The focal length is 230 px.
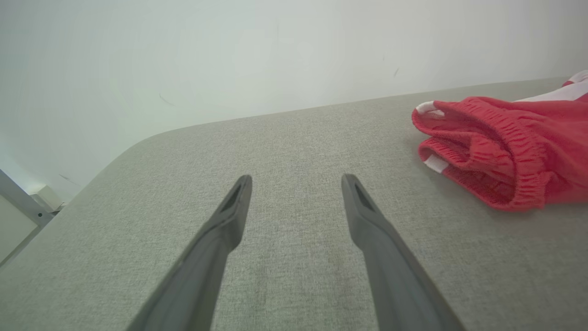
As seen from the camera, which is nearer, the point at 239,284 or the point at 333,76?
the point at 239,284

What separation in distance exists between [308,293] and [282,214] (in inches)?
2.82

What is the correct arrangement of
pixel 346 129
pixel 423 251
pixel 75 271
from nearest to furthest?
pixel 423 251, pixel 75 271, pixel 346 129

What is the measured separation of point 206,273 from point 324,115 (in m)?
0.325

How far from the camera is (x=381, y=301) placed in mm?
71

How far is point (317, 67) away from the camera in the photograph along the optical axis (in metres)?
0.541

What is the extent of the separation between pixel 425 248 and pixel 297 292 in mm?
99

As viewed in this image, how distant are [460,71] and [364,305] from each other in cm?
64.6

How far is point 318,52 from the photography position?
0.521 metres

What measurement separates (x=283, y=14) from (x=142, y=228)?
49.1 cm

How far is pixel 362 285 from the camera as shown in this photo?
0.503 feet

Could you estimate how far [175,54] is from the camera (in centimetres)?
51.5

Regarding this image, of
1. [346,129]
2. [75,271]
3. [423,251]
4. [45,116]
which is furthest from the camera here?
[45,116]

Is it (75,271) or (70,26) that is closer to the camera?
(75,271)

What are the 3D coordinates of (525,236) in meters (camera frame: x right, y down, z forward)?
(0.170, 0.044, 0.157)

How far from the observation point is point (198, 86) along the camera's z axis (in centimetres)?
56.0

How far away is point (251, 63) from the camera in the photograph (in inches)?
20.93

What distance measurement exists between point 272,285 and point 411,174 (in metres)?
0.163

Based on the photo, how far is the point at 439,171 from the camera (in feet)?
0.701

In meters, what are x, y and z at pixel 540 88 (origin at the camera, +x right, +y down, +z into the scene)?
(0.395, -0.142, 0.336)

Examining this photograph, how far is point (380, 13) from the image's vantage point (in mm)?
474

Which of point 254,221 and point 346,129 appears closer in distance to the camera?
point 254,221

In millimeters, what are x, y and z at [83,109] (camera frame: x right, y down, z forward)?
(-579, -184, 586)
